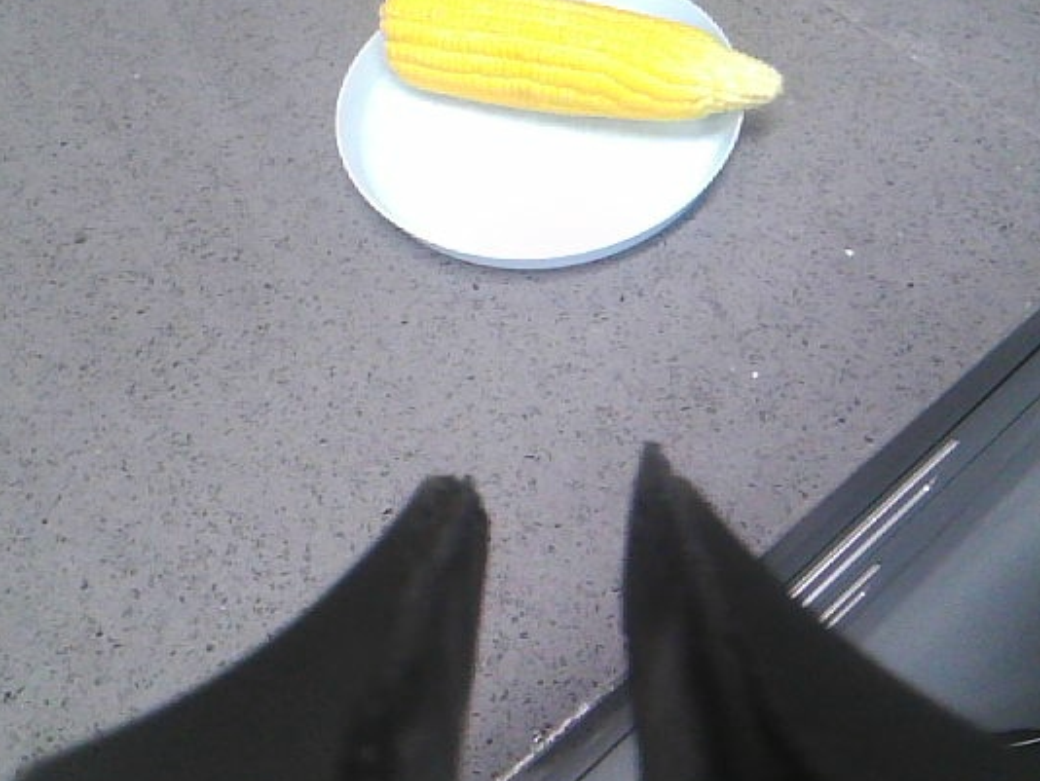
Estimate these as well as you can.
Tip to tip, the corn measures about 0.176 m.
The estimated width of the corn is 0.047 m.
